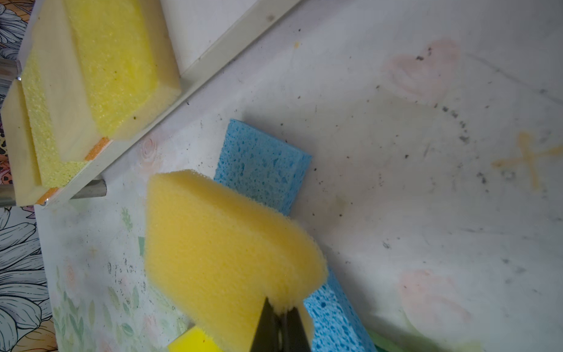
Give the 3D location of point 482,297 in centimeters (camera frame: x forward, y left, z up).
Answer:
(11.4, -11.3, -6.4)

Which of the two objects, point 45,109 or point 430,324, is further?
point 45,109

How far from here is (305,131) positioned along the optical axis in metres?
0.157

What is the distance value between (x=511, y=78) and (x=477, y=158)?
3.9cm

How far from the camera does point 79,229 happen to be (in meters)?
0.379

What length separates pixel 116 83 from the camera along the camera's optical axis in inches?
4.85

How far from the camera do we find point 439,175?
0.397 ft

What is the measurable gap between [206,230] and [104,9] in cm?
13.5

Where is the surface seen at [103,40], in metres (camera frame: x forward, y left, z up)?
(0.125, 0.107, 0.076)

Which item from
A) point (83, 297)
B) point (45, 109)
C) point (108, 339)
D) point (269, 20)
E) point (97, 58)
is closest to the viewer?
point (269, 20)

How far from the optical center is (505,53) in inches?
4.19

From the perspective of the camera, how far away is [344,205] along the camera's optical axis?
0.479 feet

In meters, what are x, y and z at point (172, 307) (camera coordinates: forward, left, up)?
(0.252, 0.137, -0.155)

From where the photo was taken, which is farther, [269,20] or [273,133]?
[273,133]

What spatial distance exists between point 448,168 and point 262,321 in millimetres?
125

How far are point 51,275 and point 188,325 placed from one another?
1.650 ft

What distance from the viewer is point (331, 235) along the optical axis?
151 mm

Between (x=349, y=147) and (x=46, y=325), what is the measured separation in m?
0.840

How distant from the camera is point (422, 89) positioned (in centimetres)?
12.3

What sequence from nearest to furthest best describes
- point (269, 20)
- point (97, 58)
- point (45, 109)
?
1. point (269, 20)
2. point (97, 58)
3. point (45, 109)

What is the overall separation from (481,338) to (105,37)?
0.272m

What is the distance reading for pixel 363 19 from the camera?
0.445 feet
